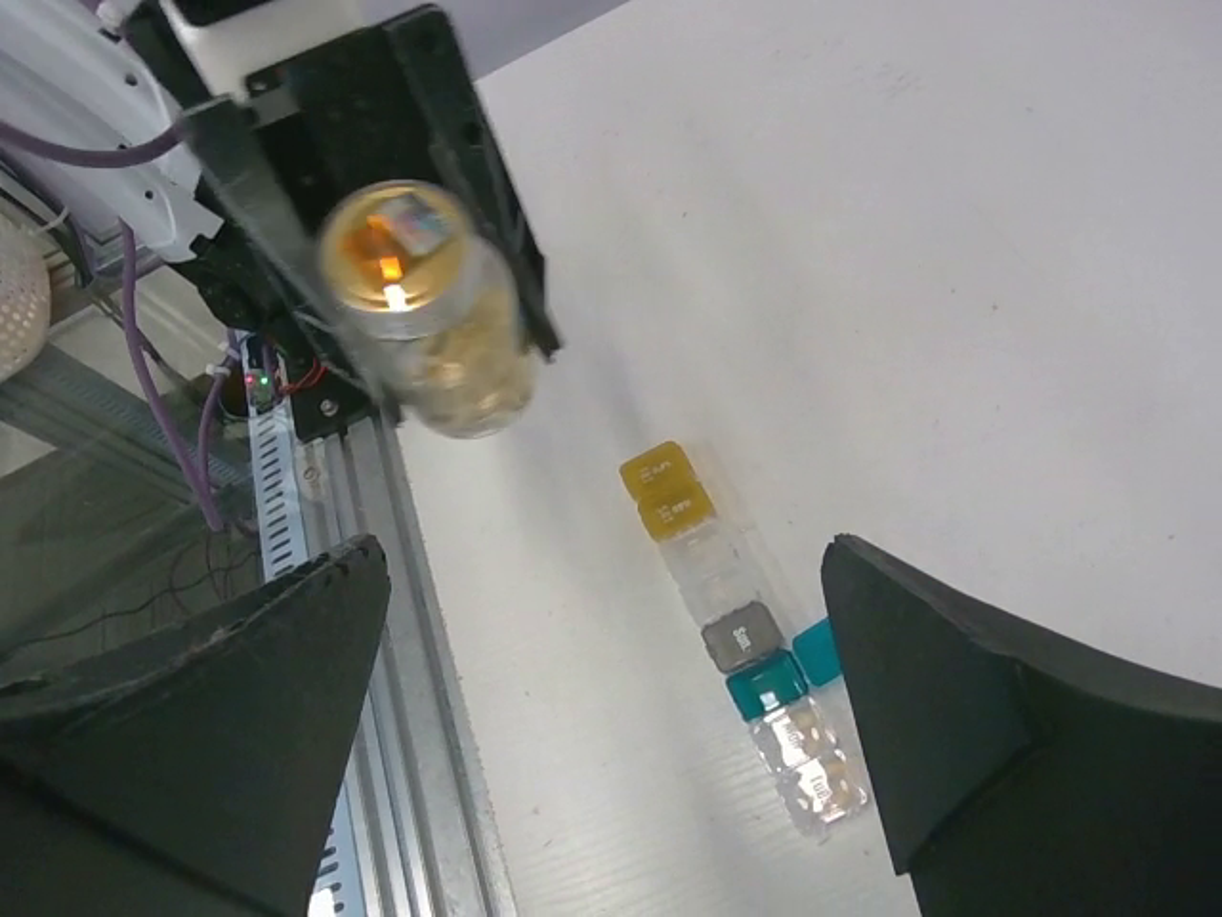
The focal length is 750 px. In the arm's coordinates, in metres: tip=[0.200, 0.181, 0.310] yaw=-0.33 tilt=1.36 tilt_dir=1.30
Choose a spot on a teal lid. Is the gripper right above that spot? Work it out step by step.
Teal lid: pixel (774, 682)
Spot straight below the gripper: (754, 731)
Offset right in the image ≈ 0.012 m
Offset up in the image ≈ 0.022 m
Image right, in the arm's axes = (cos(yaw), sin(yaw)) = (cos(-0.33), sin(-0.33)) = (0.946, -0.324)
Image up, in the arm's axes = (-sin(yaw), cos(yaw)) = (0.324, 0.946)
Move = offset right * image right + offset up * image up = 0.012 * (0.946, -0.324) + 0.022 * (0.324, 0.946) = (0.018, 0.017) m
Goal = tip + move = (0.200, 0.181) + (0.018, 0.017) = (0.218, 0.198) m
Length of the move = sqrt(0.018^2 + 0.017^2) = 0.025 m
Lined up (within 0.02 m)? 0.025 >= 0.02, so no
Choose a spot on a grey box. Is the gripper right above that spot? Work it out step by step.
Grey box: pixel (739, 639)
Spot straight below the gripper: (754, 731)
Offset right in the image ≈ -0.004 m
Offset up in the image ≈ 0.047 m
Image right, in the arm's axes = (cos(yaw), sin(yaw)) = (cos(-0.33), sin(-0.33)) = (0.946, -0.324)
Image up, in the arm's axes = (-sin(yaw), cos(yaw)) = (0.324, 0.946)
Move = offset right * image right + offset up * image up = -0.004 * (0.946, -0.324) + 0.047 * (0.324, 0.946) = (0.011, 0.046) m
Goal = tip + move = (0.200, 0.181) + (0.011, 0.046) = (0.211, 0.227) m
Length of the move = sqrt(0.011^2 + 0.046^2) = 0.047 m
Lined up (within 0.02 m)? 0.047 >= 0.02, so no
